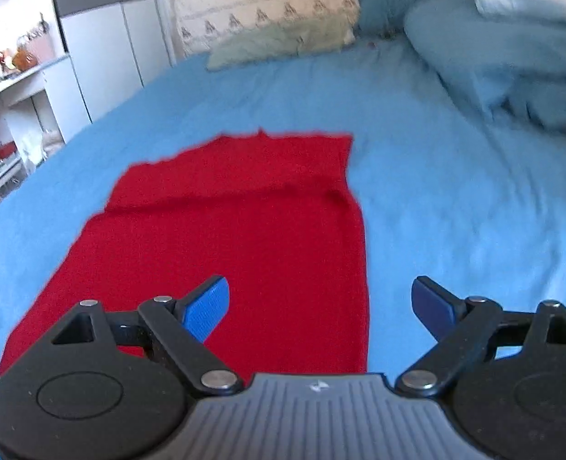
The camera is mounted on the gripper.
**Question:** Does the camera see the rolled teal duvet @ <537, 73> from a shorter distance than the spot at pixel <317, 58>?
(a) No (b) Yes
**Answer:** b

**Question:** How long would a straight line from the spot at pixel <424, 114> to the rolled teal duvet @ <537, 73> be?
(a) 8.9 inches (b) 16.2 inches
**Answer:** a

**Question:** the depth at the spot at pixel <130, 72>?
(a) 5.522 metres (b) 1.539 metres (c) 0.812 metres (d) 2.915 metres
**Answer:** b

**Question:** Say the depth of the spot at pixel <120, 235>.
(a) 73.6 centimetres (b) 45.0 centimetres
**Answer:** b

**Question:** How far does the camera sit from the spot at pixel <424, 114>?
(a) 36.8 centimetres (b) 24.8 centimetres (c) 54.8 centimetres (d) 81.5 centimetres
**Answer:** c

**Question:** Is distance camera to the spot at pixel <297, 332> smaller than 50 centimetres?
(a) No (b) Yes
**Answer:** b

